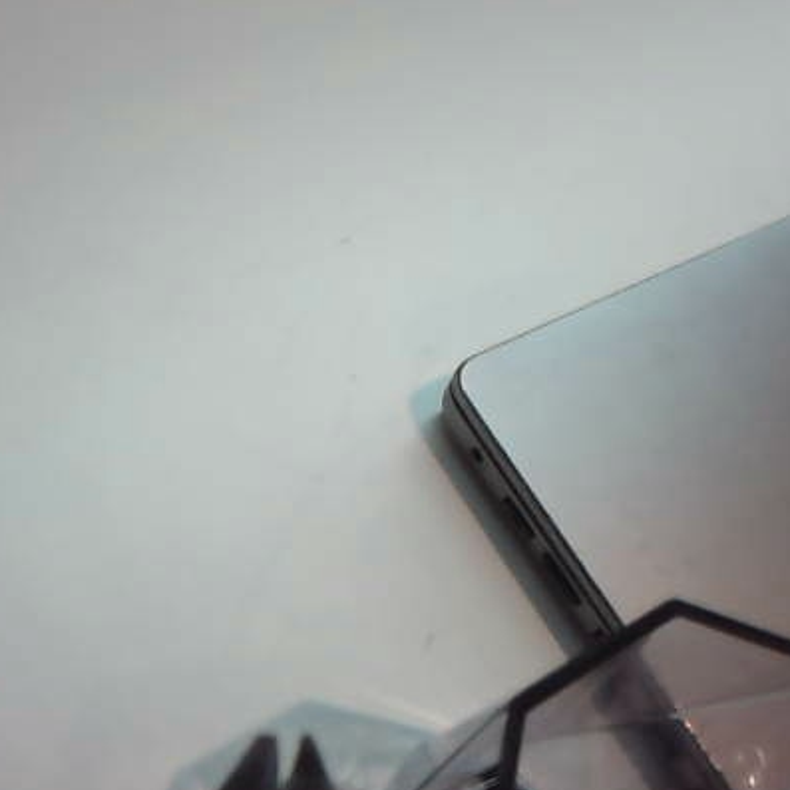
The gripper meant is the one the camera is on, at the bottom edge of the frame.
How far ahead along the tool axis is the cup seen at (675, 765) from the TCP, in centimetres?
About 8.6 centimetres
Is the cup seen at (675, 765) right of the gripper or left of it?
Right
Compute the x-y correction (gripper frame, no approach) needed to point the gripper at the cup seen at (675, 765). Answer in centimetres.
8.1 centimetres to the right, 10.3 centimetres down
